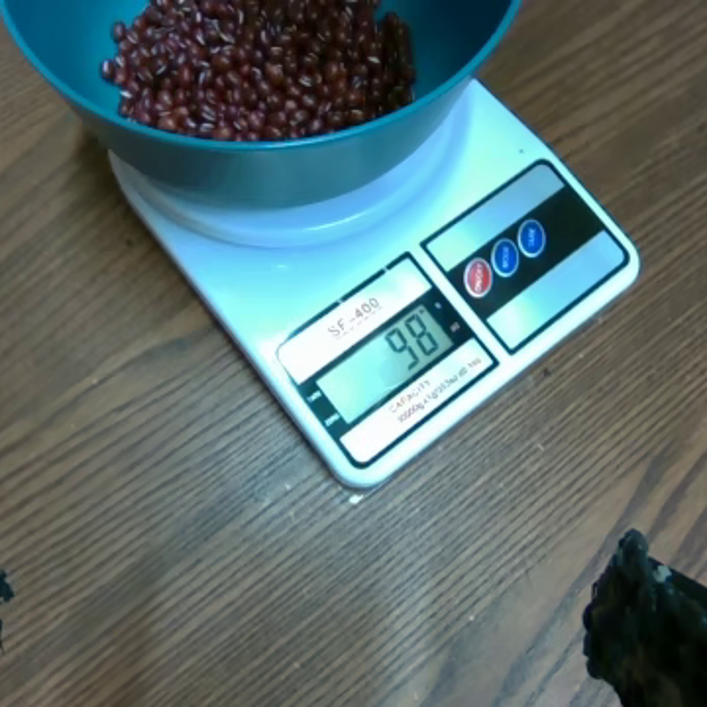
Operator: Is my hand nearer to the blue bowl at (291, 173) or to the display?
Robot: blue bowl
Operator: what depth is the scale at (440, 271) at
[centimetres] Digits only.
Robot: 24.7
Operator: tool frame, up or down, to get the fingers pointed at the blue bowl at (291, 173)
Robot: up
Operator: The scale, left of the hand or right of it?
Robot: right
